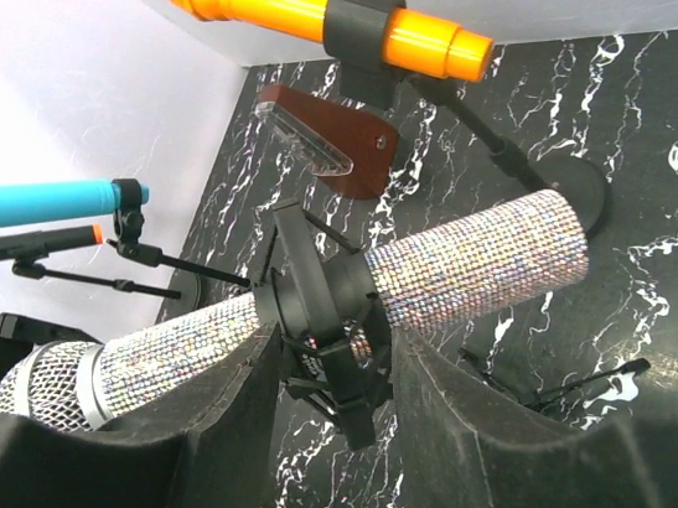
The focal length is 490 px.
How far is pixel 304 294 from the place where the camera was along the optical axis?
0.469 feet

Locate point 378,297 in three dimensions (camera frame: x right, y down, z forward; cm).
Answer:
(1.4, 1.5, 16.7)

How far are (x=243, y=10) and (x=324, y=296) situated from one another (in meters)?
0.259

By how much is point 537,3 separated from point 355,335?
1.743 feet

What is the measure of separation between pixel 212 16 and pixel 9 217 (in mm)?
223

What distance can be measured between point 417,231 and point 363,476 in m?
0.315

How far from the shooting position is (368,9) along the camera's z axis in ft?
0.926

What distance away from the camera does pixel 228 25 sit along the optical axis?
895 mm

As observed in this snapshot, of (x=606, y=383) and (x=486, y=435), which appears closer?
(x=486, y=435)

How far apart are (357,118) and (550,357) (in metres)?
0.383

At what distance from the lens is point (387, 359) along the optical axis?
0.545 feet

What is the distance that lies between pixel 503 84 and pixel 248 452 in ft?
2.023

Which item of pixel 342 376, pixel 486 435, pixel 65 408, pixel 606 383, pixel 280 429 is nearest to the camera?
pixel 486 435

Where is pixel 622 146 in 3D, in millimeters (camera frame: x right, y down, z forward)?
(290, -109, 494)

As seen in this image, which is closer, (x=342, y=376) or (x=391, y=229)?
(x=342, y=376)

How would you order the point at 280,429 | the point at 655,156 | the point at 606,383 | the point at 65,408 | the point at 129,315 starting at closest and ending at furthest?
the point at 65,408 < the point at 606,383 < the point at 655,156 < the point at 280,429 < the point at 129,315

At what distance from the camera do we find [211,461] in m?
0.068

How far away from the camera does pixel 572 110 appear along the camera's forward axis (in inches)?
21.34

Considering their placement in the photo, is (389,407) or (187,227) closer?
(389,407)

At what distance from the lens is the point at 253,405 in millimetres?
100

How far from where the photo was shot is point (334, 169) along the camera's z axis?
26.59 inches

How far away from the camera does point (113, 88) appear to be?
0.922 m

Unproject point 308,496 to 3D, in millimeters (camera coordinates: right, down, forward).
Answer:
(-41, 322, 633)
